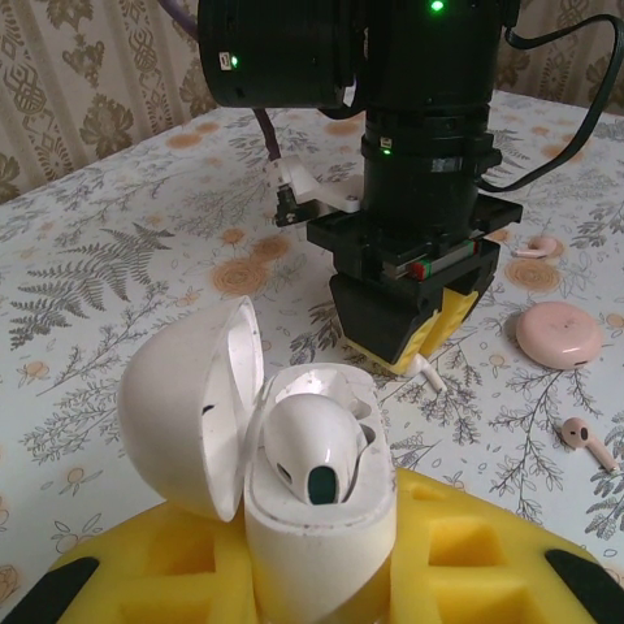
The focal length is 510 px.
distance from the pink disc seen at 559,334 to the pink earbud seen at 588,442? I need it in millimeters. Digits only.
68
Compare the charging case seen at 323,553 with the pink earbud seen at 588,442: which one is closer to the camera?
charging case
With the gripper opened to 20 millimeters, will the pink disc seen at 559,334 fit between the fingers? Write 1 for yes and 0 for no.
0
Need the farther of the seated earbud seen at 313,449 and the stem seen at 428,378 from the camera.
stem
